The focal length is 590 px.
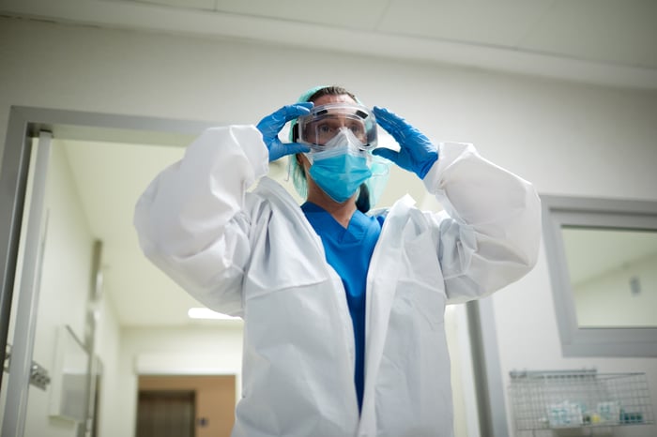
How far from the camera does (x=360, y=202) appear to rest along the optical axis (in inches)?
64.8

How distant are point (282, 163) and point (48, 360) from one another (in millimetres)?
1470

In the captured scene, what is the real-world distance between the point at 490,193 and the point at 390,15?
1300 millimetres

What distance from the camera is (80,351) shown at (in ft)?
12.3

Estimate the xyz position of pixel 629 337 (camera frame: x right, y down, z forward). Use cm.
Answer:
(125, 49, 245)

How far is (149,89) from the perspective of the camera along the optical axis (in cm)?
230

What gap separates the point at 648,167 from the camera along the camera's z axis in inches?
108

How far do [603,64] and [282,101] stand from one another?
1515 millimetres

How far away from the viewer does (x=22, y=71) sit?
7.25ft

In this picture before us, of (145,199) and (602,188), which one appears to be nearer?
(145,199)

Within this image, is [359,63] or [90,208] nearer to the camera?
[359,63]

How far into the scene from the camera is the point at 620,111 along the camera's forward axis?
2.84 metres

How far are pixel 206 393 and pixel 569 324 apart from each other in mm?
6104

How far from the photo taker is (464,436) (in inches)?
86.4

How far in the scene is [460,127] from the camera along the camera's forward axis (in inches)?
102

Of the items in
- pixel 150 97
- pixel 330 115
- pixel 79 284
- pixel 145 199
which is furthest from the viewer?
pixel 79 284

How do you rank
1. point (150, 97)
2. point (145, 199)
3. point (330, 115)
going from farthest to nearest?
point (150, 97) → point (330, 115) → point (145, 199)

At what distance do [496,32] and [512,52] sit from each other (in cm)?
16

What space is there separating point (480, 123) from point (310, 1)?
3.00 ft

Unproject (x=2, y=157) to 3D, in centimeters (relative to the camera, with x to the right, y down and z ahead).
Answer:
(-114, -21, 206)

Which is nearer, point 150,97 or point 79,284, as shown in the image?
point 150,97

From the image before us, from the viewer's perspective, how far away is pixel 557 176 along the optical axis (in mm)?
2607

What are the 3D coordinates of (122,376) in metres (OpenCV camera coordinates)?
(-2.29, 1.76, 6.57)
